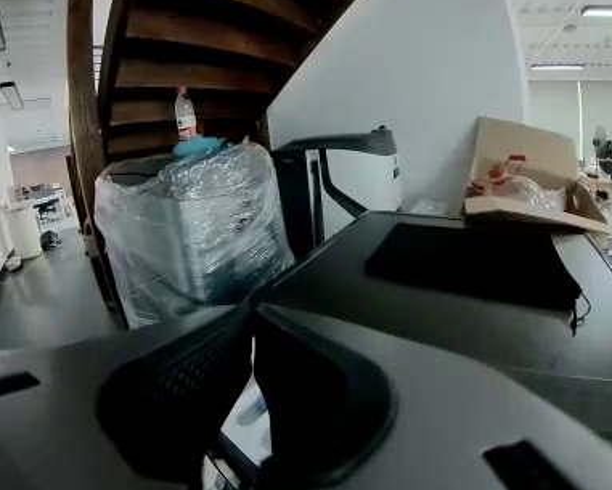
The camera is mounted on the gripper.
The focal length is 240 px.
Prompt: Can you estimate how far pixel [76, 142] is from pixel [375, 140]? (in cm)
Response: That's roughly 155.0cm.

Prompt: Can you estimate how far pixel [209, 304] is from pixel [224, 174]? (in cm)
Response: That's roughly 37.0cm.

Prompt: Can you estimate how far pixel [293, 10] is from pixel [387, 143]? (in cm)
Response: That's roughly 94.0cm.

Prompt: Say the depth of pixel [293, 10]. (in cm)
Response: Around 98.1cm.

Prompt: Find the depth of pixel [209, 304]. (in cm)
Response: The camera is 65.7cm from pixel [209, 304].

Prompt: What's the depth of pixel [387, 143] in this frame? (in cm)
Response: I'd say 113.1cm.

